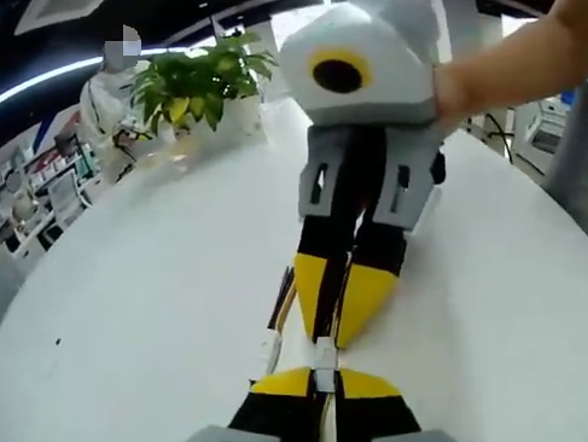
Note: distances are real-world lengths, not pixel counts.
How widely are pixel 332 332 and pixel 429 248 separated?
100 millimetres

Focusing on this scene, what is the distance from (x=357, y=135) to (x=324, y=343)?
12.2 centimetres

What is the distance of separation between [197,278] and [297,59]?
189 mm

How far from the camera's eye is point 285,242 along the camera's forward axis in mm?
224

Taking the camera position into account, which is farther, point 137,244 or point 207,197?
point 207,197

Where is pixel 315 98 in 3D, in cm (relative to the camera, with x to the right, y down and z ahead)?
(1.0, -6.6, 12.5)

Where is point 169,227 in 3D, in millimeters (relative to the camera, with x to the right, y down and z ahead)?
(-171, 5, 321)

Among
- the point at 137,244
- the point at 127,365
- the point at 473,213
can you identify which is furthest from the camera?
the point at 137,244

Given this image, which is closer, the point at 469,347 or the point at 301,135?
the point at 469,347

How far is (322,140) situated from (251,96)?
512mm

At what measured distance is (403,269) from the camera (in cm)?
16.3

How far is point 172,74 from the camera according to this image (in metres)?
0.470

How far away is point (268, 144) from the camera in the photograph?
0.540 m

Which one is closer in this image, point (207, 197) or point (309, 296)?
point (309, 296)

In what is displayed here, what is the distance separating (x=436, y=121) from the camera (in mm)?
117

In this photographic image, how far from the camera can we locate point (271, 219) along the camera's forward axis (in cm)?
26.4

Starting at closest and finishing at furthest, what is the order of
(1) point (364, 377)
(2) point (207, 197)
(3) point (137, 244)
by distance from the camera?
(1) point (364, 377), (3) point (137, 244), (2) point (207, 197)

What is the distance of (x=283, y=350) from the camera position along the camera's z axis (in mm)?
135

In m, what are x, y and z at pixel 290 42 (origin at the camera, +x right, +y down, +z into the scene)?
(-0.005, -0.085, 0.100)

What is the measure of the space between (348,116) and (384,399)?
137 mm

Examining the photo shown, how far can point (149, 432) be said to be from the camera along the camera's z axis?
0.098 m

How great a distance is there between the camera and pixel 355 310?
119 mm

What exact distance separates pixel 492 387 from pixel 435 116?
148mm
